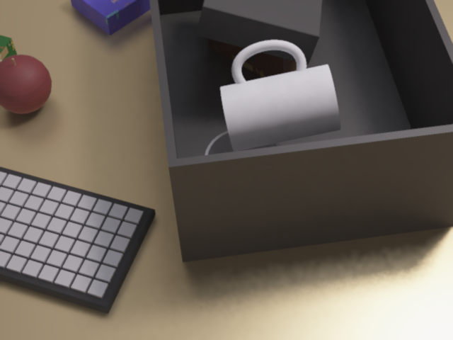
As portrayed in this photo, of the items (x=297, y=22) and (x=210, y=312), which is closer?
(x=210, y=312)

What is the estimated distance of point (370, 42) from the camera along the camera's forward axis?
104.7 centimetres

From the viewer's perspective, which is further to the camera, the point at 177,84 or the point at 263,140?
the point at 177,84

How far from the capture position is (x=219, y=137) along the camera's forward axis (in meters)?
0.858

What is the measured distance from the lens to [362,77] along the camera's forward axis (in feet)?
3.312

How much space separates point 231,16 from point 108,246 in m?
0.285

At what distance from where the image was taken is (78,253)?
2.787 feet

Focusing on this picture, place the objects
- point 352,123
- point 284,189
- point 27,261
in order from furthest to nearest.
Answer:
point 352,123 → point 27,261 → point 284,189

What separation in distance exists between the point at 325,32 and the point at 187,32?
0.185 meters

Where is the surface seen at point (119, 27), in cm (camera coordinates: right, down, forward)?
(-14.4, -19.3, 107.7)

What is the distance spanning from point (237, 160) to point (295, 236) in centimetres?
15.7

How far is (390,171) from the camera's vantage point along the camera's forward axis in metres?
0.775

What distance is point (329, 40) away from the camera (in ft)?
3.448

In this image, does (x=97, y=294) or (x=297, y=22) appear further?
(x=297, y=22)

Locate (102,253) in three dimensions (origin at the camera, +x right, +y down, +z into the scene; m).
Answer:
(-0.133, 0.089, 0.848)

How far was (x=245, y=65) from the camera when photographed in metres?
1.021

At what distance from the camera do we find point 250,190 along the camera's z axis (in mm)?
769

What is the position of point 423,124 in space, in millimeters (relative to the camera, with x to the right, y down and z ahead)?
(225, -52, 907)

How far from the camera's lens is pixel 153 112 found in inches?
38.94

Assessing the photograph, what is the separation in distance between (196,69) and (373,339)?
42.2cm

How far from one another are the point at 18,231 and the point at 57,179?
0.089 m

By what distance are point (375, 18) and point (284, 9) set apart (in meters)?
0.206

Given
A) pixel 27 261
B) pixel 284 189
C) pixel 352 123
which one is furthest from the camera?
pixel 352 123
